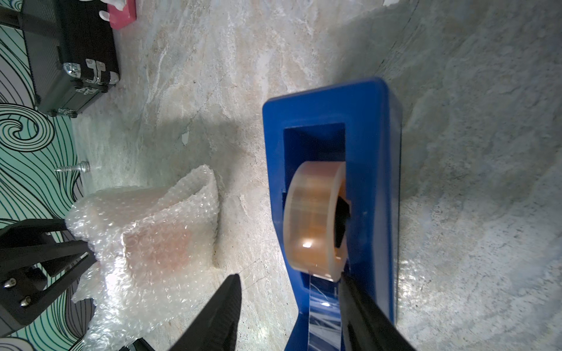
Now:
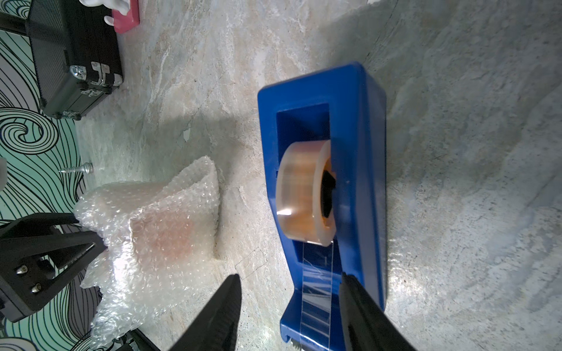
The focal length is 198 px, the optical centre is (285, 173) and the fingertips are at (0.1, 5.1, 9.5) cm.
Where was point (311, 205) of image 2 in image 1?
[323, 236]
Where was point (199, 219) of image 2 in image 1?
[198, 229]
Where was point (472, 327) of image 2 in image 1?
out of view
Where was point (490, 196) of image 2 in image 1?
[516, 222]
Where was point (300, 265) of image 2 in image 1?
[306, 291]
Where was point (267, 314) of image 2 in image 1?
[268, 327]
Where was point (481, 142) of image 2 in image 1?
[508, 163]
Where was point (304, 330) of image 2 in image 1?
out of view
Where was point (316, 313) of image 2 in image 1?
[323, 348]
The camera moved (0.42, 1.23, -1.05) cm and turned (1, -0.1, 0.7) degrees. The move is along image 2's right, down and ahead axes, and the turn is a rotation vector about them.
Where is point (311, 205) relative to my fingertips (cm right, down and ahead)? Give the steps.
Same point in image 1: (323, 236)
Lens distortion: small
Without the rotation = (323, 236) rotated by (-1, 0.1, -0.7) degrees = (324, 239)
Parallax in y = 239 - 205 = 34 px
Pixels from centre = 239 - 173 = 66 px
Depth = (focal length * move down - pixels from centre * move ahead) / parallax = (198 * 1.23 - 66 * (-1.05)) / 34 = (243.54 - (-69.3)) / 34 = 312.84 / 34 = 9.2 cm
Right of the camera = (x - centre x) * depth / focal length = (311 - 285) * 9.2 / 198 = 1.2 cm
Down from the camera = (y - centre y) * depth / focal length = (205 - 173) * 9.2 / 198 = 1.5 cm
From the fingertips = (right, down, depth) - fingertips = (1.2, 1.5, 9.2) - (0.1, 5.1, 9.5) = (1.1, -3.6, -0.3) cm
Between the fingers? no
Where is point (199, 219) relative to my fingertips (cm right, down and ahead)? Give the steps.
Same point in image 1: (198, 229)
Lens distortion: small
Without the rotation = (198, 229) rotated by (-1, 0.1, -0.7) degrees = (199, 234)
Parallax in y = 234 - 219 = 15 px
Pixels from centre = 234 - 173 = 61 px
Depth = (focal length * move down - pixels from centre * move ahead) / parallax = (198 * 1.23 - 61 * (-1.05)) / 15 = (243.54 - (-64.05)) / 15 = 307.59 / 15 = 20.5 cm
Right of the camera ~ -9.0 cm
Down from the camera ~ 4.5 cm
From the fingertips = (right, down, depth) - fingertips = (-9.0, 4.5, 20.5) - (0.1, 5.1, 9.5) = (-9.1, -0.6, 11.0) cm
Between the fingers? no
